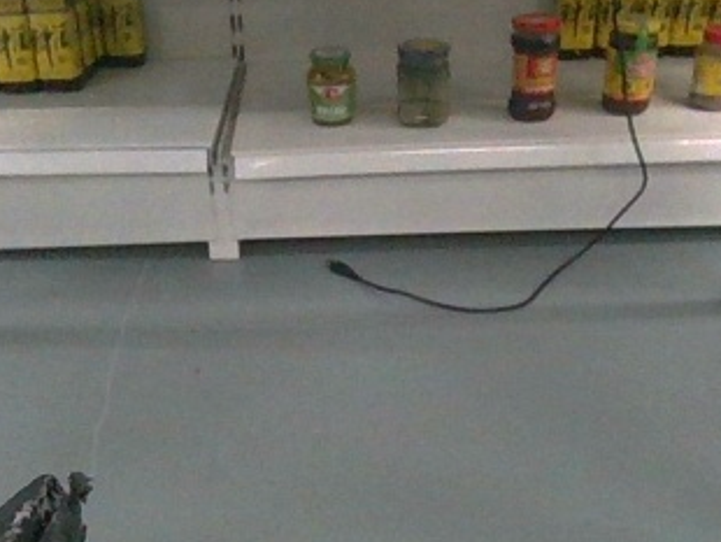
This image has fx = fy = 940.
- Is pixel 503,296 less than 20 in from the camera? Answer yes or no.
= no
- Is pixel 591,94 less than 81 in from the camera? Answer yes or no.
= yes
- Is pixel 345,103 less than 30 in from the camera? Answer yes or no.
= no
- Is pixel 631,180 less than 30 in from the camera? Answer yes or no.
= no
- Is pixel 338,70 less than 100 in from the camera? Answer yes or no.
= yes
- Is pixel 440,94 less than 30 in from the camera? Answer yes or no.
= no
